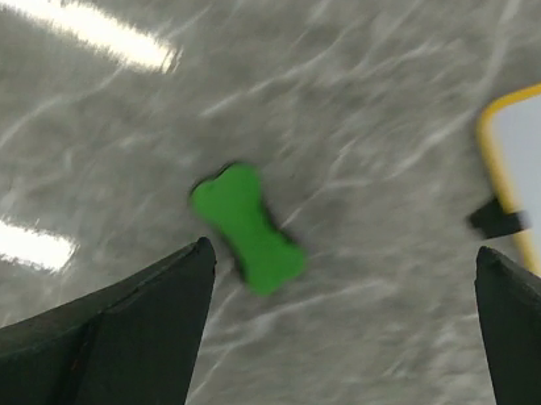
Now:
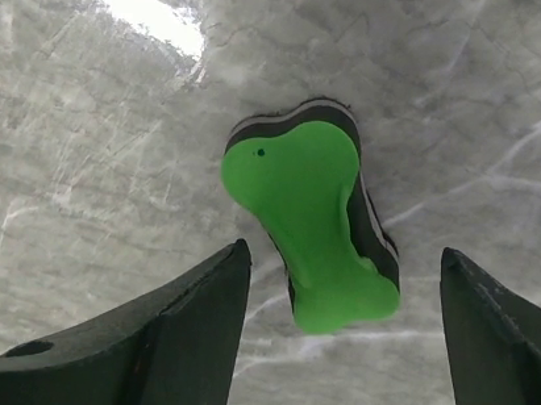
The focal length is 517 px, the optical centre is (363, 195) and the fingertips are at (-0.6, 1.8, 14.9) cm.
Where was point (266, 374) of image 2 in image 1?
[238, 356]
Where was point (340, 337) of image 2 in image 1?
[278, 312]
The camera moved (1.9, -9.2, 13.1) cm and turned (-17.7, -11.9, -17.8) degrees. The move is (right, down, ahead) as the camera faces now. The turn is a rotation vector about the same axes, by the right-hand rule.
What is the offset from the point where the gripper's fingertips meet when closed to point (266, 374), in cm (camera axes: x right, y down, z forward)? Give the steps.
Same point in image 1: (238, 356)
Lens distortion: small
Without the rotation = (238, 356) rotated by (17.7, 11.9, 17.8) degrees = (333, 165)
Shift in y = 165 − 374 = -209 px
Pixels from centre = 165 − 195 = -30 px
Depth = (focal length × move down − pixels from centre × move ahead) / shift = (517 × (-9.2) − (-30) × 13.1) / (-209) = (-4756.4 − (-393)) / (-209) = -4363.4 / (-209) = 20.9 cm
Right of the camera = (x − centre x) × depth / focal length = (266 − 363) × 20.9 / 517 = -3.9 cm
Down from the camera = (y − centre y) × depth / focal length = (374 − 195) × 20.9 / 517 = 7.2 cm
Offset = (right, down, depth) − fingertips = (-3.9, 7.2, 20.9) − (-0.6, 1.8, 14.9) = (-3.3, 5.4, 6.0) cm
Between the fingers? no
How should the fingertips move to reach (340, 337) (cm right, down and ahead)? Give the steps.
Same point in image 1: (278, 312)
Lens distortion: small
Without the rotation = (278, 312) rotated by (17.7, 11.9, 17.8) degrees = (380, 138)
Shift in y = 138 − 337 = -199 px
Pixels from centre = 138 − 195 = -57 px
Depth = (focal length × move down − pixels from centre × move ahead) / shift = (517 × (-9.2) − (-57) × 13.1) / (-199) = (-4756.4 − (-746.7)) / (-199) = -4009.7 / (-199) = 20.1 cm
Right of the camera = (x − centre x) × depth / focal length = (340 − 363) × 20.1 / 517 = -0.9 cm
Down from the camera = (y − centre y) × depth / focal length = (337 − 195) × 20.1 / 517 = 5.5 cm
Offset = (right, down, depth) − fingertips = (-0.9, 5.5, 20.1) − (-0.6, 1.8, 14.9) = (-0.3, 3.7, 5.2) cm
Between the fingers? no
